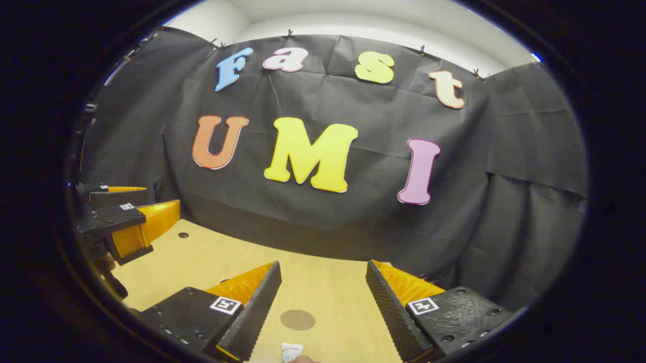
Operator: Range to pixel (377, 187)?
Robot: 59 centimetres
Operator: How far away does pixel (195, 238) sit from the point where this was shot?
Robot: 61 centimetres
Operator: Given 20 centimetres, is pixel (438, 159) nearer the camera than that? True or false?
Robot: False
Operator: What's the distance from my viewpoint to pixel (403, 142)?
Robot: 56 centimetres
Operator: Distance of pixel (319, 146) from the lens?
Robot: 58 centimetres
